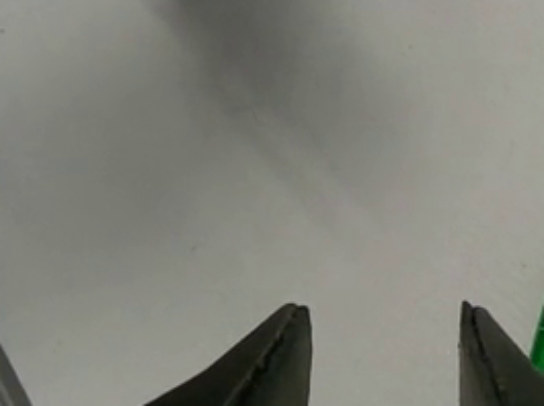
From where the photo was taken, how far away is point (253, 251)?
39.5 centimetres

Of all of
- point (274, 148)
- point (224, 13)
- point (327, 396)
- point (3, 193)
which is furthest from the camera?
point (3, 193)

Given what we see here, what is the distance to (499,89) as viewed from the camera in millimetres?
334

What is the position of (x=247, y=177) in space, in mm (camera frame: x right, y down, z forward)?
(-11, -12, 408)

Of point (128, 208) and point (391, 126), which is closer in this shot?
point (391, 126)

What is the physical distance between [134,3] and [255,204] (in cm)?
16.1

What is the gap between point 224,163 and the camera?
16.52 inches

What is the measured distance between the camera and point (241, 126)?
0.419 m

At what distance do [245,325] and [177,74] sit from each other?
14.8 cm

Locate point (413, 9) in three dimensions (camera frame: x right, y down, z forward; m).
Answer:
(0.066, -0.090, 0.370)

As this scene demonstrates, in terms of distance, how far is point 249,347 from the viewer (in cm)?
12.3

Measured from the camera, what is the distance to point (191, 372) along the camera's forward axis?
0.403 m

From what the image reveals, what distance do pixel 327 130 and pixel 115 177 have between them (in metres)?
0.139

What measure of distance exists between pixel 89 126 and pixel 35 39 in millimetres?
87

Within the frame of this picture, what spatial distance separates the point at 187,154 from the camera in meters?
0.436

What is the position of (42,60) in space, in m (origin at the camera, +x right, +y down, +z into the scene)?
(-0.139, -0.087, 0.530)

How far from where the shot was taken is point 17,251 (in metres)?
0.503

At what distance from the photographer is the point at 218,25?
1.455ft

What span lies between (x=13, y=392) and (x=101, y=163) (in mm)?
138

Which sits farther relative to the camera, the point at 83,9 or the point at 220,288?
the point at 83,9

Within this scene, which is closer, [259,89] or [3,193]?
[259,89]

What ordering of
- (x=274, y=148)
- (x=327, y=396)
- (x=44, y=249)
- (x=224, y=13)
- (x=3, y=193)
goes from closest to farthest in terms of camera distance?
(x=327, y=396) → (x=274, y=148) → (x=224, y=13) → (x=44, y=249) → (x=3, y=193)

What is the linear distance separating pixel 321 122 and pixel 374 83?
0.032 m
